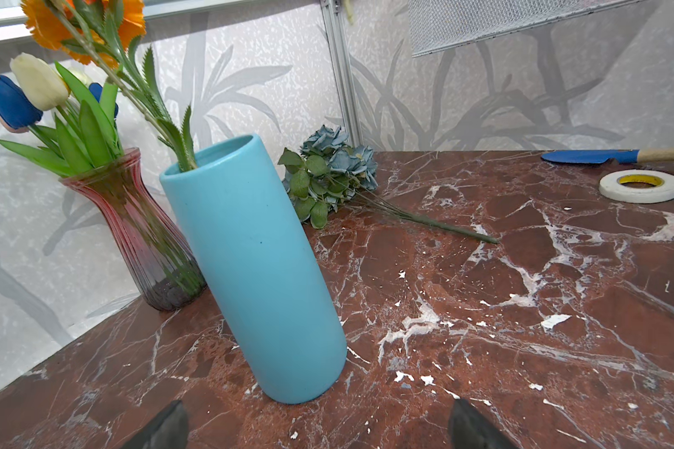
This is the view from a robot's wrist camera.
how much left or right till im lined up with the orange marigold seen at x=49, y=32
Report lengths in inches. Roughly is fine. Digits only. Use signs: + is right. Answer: -7
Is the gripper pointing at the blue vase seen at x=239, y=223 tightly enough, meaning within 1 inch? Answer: No
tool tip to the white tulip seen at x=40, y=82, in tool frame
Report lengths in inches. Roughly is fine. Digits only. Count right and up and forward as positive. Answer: -10, 4, 10
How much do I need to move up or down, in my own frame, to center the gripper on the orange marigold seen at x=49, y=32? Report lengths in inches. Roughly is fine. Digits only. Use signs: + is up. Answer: 5
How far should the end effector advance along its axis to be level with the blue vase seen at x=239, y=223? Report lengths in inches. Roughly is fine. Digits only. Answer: 4
